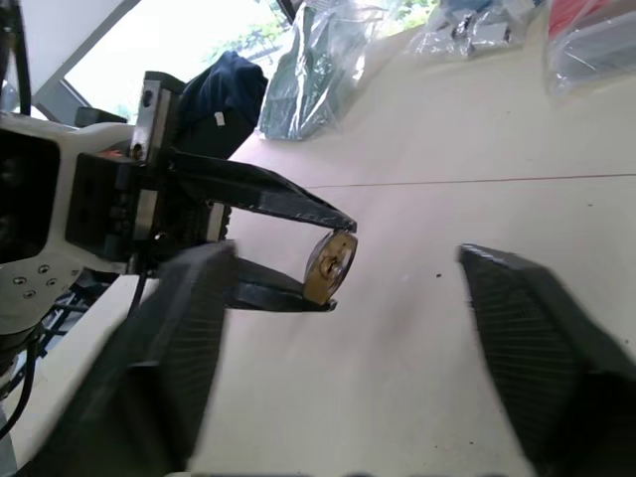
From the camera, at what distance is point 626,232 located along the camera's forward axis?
0.199 metres

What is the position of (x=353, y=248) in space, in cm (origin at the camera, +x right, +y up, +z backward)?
(1.3, -0.4, -12.9)

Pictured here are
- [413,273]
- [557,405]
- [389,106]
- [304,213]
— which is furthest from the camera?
[389,106]

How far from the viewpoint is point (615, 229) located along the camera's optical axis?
20.3 centimetres

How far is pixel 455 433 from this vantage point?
0.182 m

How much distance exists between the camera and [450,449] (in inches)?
7.04

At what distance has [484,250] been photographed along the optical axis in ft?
0.308

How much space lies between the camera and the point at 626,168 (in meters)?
0.224

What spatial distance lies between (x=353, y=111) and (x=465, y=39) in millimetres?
154

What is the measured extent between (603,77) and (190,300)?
0.343 metres

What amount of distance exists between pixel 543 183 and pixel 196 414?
0.851 ft

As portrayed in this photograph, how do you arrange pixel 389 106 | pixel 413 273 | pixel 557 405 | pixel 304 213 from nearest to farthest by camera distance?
1. pixel 557 405
2. pixel 304 213
3. pixel 413 273
4. pixel 389 106

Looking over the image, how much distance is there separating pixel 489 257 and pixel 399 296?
0.566 feet

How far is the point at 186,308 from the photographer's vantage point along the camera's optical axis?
69 mm

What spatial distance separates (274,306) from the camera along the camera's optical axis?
137 mm

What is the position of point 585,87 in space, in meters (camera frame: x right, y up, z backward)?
(0.203, 0.112, -0.288)

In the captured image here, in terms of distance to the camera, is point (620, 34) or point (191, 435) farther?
point (620, 34)

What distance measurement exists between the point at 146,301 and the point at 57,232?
0.325ft

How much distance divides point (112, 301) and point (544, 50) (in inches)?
24.64

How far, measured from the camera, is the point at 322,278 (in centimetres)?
12.7

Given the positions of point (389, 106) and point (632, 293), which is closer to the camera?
point (632, 293)

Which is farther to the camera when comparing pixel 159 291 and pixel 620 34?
pixel 620 34

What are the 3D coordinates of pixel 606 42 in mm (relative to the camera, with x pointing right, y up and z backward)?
(215, 144, -284)
